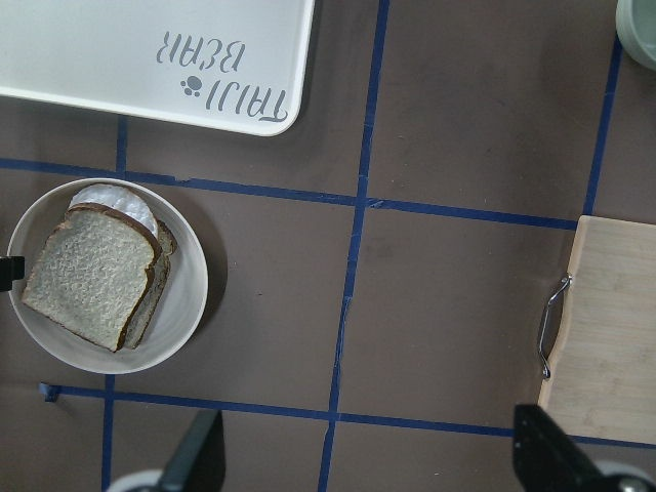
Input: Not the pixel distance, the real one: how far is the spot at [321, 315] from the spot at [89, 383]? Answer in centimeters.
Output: 26.3 centimeters or so.
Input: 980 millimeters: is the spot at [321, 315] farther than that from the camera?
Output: No.
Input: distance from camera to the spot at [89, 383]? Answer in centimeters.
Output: 51.6 centimeters or so.
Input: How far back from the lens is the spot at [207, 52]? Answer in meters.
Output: It's about 0.460 meters away.
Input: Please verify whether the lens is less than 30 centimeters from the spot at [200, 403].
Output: No.
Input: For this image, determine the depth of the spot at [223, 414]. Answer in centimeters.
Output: Depth: 52.2 centimeters.
